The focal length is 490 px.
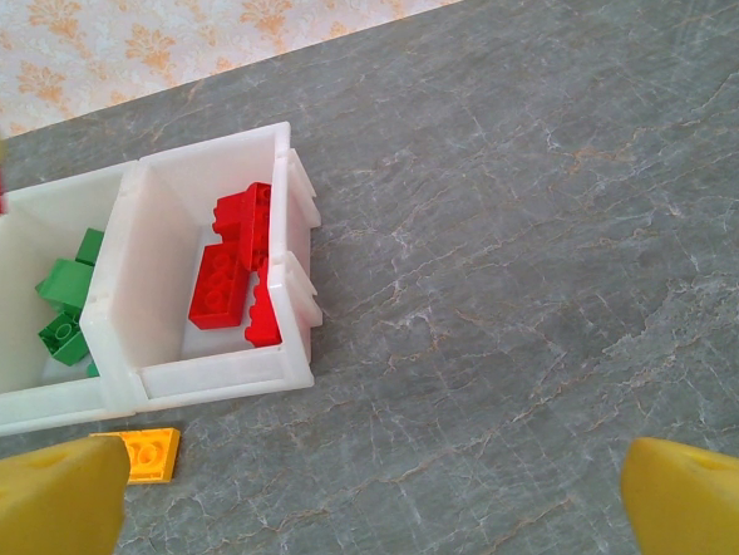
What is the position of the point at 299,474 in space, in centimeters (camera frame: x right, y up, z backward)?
(-4.2, -11.8, -29.3)

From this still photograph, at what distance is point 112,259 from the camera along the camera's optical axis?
31.7cm

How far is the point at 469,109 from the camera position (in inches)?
16.86

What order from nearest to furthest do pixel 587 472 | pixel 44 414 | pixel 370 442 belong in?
pixel 587 472 < pixel 370 442 < pixel 44 414

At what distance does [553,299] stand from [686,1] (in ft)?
1.105

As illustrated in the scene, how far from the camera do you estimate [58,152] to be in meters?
0.558

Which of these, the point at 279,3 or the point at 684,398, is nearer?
the point at 684,398

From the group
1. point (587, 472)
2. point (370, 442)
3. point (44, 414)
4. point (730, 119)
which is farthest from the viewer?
point (730, 119)

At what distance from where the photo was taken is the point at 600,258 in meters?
0.320

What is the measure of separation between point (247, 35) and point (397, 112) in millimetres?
236

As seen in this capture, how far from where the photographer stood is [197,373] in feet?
0.965

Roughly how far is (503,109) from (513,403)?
0.842 feet

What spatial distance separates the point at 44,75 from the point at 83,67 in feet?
0.160

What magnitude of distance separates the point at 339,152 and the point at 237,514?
0.977 feet

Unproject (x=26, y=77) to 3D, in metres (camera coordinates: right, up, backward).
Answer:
(-0.403, 0.236, -0.576)

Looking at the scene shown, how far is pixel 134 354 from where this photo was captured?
1.008ft

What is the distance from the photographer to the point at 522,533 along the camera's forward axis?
0.248 m

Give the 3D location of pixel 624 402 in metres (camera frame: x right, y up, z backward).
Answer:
(0.142, -0.069, -0.269)

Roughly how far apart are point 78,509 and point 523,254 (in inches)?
11.97

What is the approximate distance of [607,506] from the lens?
24.5 centimetres

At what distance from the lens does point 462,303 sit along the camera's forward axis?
1.076ft

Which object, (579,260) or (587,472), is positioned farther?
(579,260)
